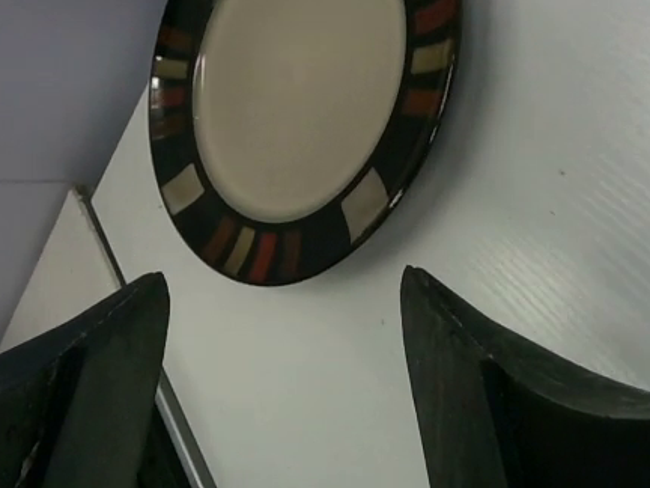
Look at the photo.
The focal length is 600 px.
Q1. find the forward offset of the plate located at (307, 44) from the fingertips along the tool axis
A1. Roughly 180mm.

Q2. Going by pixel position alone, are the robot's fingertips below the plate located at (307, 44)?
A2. Yes.

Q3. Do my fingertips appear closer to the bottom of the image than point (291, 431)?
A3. No.

